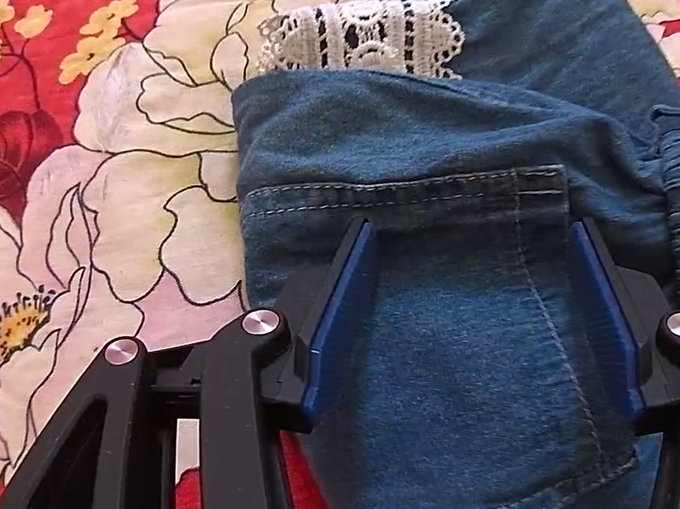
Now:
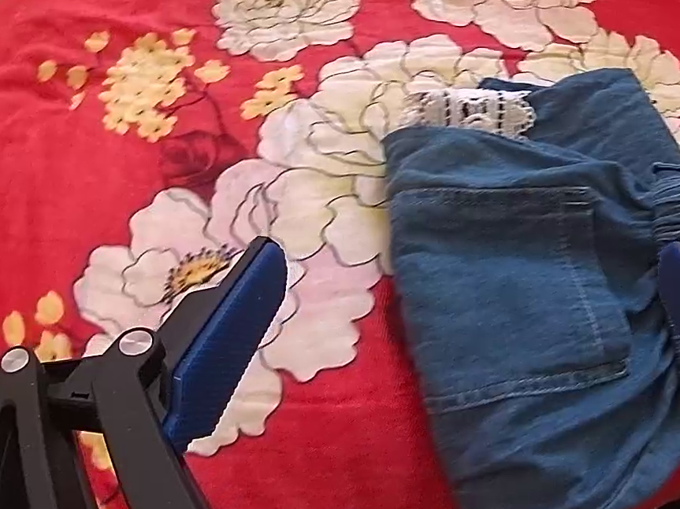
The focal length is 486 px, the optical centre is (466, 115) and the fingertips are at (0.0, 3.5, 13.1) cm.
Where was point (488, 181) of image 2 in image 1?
[390, 165]
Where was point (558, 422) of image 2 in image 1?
out of view
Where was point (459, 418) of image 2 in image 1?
out of view
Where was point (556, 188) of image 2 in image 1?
[507, 171]
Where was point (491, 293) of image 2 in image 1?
[411, 362]
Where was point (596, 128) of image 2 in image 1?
[557, 48]
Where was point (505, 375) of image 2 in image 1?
[448, 505]
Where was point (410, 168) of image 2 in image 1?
[265, 149]
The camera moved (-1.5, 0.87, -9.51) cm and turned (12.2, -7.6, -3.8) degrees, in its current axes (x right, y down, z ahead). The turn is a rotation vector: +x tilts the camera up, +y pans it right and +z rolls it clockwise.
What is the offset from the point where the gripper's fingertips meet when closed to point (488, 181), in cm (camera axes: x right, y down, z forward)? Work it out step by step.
Match in image 1: (390, 165)
Lens distortion: small
With the camera's turn undone = (390, 165) rotated by (-12.2, 7.6, 3.8) degrees = (447, 269)
Shift in y = 269 - 181 = 88 px
Pixels from centre = 269 - 115 = 154 px
Depth = (focal length · move down - pixels from centre · move ahead) / shift = (486 · 0.87 - 154 · (-9.51)) / 88 = (422.82 - (-1464.54)) / 88 = 1887.36 / 88 = 21.4 cm
Right of the camera = (x - centre x) · depth / focal length = (488 - 466) · 21.4 / 486 = 1.0 cm
Down from the camera = (y - centre y) · depth / focal length = (181 - 115) · 21.4 / 486 = 2.9 cm
From the fingertips = (right, down, depth) - fingertips = (1.0, 2.9, 21.4) - (0.0, 3.5, 13.1) = (1.0, -0.6, 8.3) cm
Is that point where the fingertips would close? no
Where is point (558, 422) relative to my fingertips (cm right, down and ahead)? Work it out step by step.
Match in image 1: out of view, so can't triangulate
Depth ≈ 14.5 cm
Right of the camera ≈ 3.3 cm
Down from the camera ≈ 10.9 cm
From the fingertips = (right, down, depth) - fingertips = (3.3, 10.9, 14.5) - (0.0, 3.5, 13.1) = (3.3, 7.4, 1.4) cm
Is that point where the fingertips would close? no
